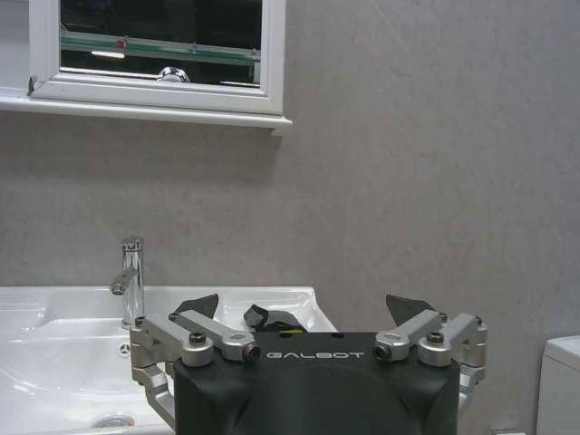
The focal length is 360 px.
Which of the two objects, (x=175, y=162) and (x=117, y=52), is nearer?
(x=117, y=52)

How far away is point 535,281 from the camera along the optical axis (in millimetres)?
980

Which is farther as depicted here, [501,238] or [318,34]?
[501,238]

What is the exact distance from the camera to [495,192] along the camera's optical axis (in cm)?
94.4

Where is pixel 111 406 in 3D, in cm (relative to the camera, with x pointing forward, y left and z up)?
(65.6, 32.4, -34.8)

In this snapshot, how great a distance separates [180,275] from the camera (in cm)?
82.9

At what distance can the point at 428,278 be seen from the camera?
3.055 feet

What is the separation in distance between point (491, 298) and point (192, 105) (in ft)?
2.98

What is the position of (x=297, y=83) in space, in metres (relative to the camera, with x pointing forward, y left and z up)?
(0.843, -0.030, 0.326)

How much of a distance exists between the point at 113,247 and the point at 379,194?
0.65 m

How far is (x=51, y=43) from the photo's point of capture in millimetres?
657

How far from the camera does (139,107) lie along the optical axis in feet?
2.27

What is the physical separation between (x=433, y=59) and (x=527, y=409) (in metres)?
1.00

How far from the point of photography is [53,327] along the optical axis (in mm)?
729

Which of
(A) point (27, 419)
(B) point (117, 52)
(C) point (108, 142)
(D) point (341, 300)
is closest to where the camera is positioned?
(A) point (27, 419)

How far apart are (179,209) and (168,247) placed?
93 mm

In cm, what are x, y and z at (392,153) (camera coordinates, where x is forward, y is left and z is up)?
(89.2, -27.1, 16.9)

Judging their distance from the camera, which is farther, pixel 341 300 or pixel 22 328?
pixel 341 300

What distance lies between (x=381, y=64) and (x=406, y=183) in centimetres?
30.2

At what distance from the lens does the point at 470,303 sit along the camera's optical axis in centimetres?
95.5

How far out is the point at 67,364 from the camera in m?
0.67

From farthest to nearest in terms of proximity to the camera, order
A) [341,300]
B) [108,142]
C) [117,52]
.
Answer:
[341,300] > [108,142] > [117,52]

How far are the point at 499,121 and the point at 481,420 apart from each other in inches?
32.52
